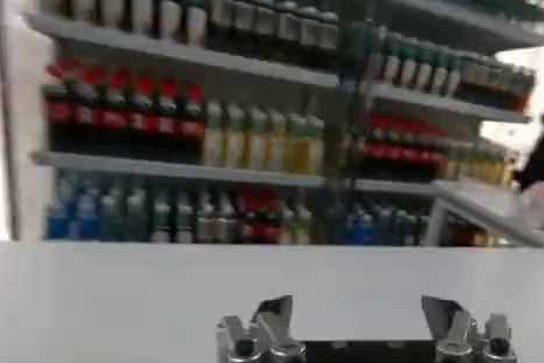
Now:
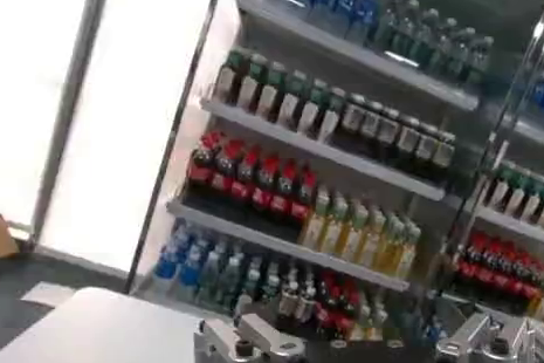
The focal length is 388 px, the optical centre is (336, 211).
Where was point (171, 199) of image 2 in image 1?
[35, 149]
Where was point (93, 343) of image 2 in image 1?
out of view
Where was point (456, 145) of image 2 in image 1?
[339, 25]
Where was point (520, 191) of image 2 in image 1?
[410, 62]
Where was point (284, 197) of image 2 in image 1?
[170, 118]
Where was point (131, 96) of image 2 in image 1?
out of view
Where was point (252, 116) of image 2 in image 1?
[101, 29]
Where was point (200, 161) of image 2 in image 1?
[55, 96]
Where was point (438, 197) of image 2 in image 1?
[333, 84]
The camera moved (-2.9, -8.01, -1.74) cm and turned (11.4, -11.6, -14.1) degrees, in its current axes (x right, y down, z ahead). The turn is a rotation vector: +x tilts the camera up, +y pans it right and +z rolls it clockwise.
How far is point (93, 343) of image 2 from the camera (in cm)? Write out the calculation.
Same point in image 1: out of view, so can't triangulate
Depth ≈ 46.4 cm
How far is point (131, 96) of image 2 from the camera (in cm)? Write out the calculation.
Same point in image 1: out of view, so can't triangulate
Depth ≈ 176.8 cm
